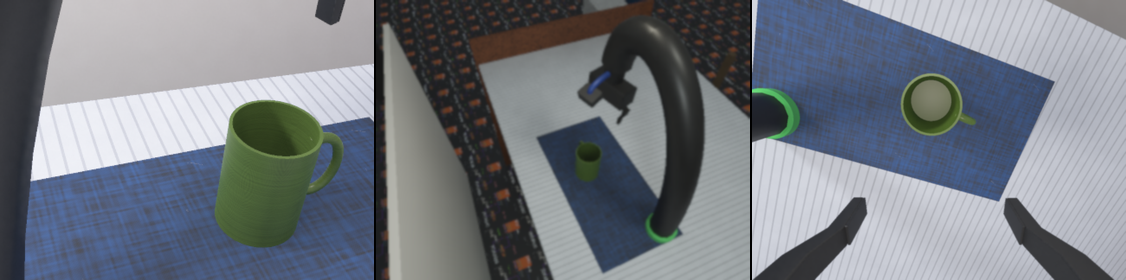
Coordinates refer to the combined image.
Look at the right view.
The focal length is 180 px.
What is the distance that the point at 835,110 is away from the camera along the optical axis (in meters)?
0.348

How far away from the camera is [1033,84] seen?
1.157 ft

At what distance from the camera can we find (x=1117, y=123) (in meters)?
0.381

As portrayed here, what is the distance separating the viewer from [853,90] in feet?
1.116

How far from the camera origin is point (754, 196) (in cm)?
38.6

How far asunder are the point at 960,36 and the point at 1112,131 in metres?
0.371

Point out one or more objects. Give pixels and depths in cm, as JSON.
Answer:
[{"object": "mug", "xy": [933, 105], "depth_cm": 35.0}]

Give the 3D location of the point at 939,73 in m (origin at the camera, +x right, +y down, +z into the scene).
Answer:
(0.001, -0.123, 0.339)

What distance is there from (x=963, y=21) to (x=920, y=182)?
0.317 meters

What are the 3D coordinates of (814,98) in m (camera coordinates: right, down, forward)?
(-0.230, -0.077, 0.340)

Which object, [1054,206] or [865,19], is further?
[1054,206]

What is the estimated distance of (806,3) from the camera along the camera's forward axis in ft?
0.989

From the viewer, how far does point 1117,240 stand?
46.3cm

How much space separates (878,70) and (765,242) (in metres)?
0.464

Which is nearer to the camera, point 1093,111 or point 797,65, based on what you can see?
point 797,65

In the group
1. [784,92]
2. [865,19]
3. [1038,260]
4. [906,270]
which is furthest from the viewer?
[906,270]

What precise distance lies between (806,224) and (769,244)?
106 mm

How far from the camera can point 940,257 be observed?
452 mm
